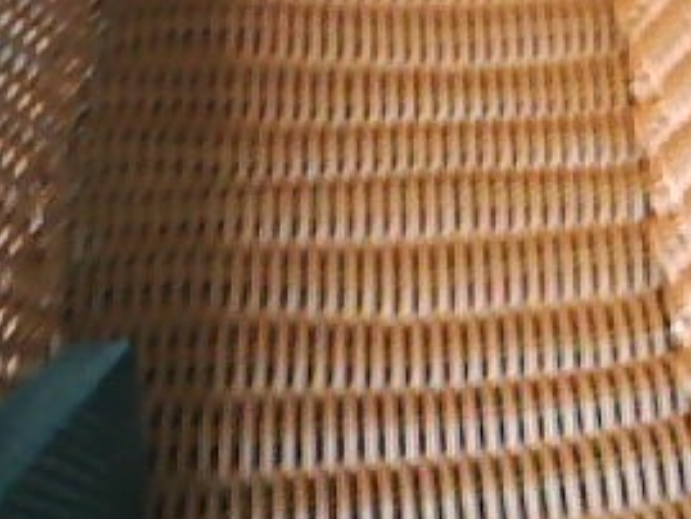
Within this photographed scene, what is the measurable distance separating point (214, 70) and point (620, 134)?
12.7 centimetres

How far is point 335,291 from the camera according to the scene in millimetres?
358

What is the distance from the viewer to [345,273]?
1.185ft

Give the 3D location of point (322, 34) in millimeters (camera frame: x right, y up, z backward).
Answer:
(-8, 71, -403)

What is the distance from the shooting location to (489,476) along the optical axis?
0.328 metres

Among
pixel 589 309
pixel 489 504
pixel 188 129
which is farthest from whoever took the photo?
pixel 188 129

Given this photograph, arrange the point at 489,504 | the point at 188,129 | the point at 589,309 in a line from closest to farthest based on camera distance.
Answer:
the point at 489,504 → the point at 589,309 → the point at 188,129

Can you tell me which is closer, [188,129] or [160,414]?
[160,414]

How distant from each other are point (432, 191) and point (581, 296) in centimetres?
5.4

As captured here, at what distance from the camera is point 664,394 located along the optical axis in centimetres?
33.7

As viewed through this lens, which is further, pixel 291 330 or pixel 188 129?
pixel 188 129

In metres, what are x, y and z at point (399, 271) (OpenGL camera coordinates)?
(0.015, -0.003, -0.360)

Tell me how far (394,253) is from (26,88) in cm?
11.5

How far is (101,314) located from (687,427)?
0.159 meters

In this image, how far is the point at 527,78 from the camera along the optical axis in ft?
1.285

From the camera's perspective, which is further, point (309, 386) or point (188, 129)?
point (188, 129)

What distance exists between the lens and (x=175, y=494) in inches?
13.09

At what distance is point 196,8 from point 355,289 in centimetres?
11.4

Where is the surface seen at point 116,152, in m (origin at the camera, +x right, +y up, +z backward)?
(-0.066, 0.032, -0.384)

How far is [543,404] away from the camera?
338 mm

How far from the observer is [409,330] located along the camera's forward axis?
1.151ft

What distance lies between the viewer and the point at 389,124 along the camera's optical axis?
1.263ft
